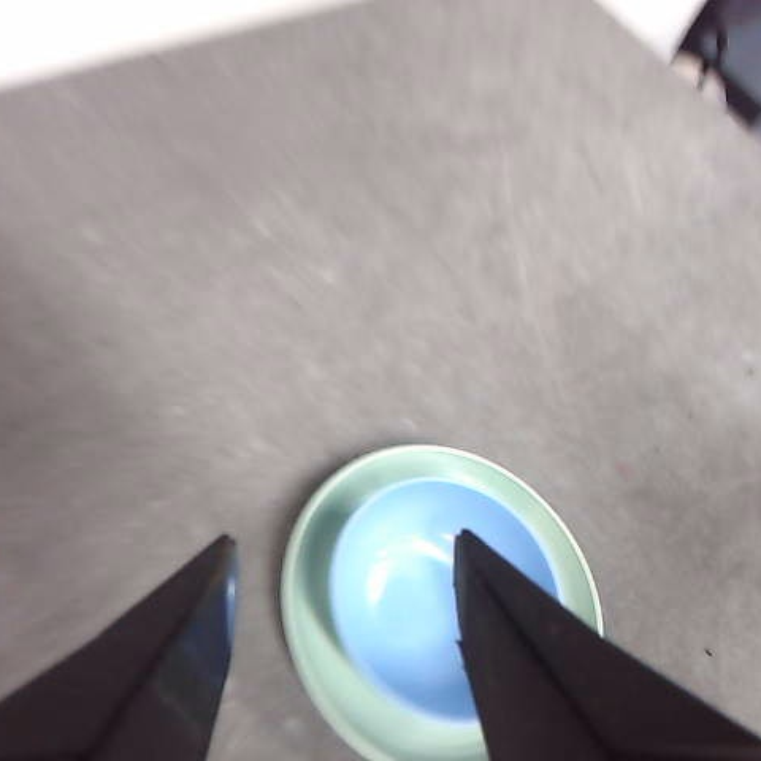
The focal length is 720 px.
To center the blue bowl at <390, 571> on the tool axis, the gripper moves 0.026m to the right and 0.202m down.
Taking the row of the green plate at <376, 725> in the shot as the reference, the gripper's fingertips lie above it.
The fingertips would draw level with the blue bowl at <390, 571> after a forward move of 0.281m.
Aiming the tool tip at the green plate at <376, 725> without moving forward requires 0.015m to the right and 0.255m down.
